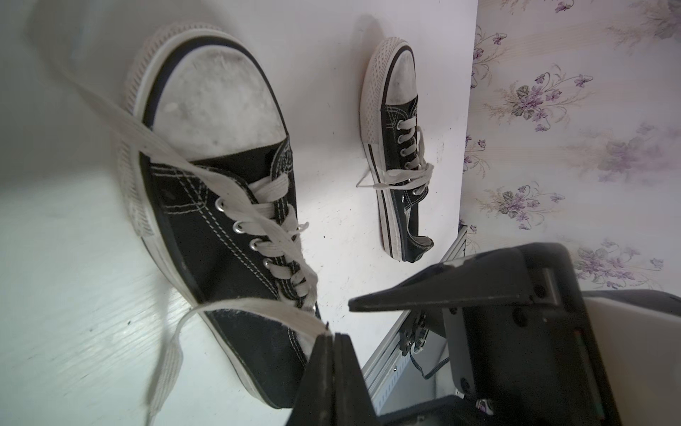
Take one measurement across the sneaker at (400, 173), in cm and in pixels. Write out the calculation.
Actual size ≈ 24.6 cm
Opposite edges: (379, 44), (415, 261)
Size in pixels = sqrt((415 - 379)^2 + (261 - 44)^2) = 220 px
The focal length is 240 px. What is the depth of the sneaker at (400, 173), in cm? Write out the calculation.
Depth = focal length * actual size / size in pixels = 240 * 24.6 / 220 = 26.8 cm
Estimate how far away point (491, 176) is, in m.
0.636
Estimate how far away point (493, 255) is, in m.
0.112
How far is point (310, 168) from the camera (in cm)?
21.2
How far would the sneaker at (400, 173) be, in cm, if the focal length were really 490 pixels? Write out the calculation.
Depth = focal length * actual size / size in pixels = 490 * 24.6 / 220 = 54.8 cm
